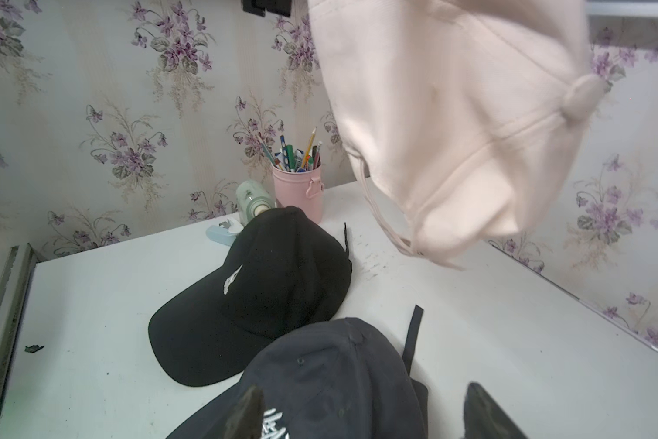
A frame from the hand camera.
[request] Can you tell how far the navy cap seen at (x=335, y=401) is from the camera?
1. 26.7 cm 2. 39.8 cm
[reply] 1
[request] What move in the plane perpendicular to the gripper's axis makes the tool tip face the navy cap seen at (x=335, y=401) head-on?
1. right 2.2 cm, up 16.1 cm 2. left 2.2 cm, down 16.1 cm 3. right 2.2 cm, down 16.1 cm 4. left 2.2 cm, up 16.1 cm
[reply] 2
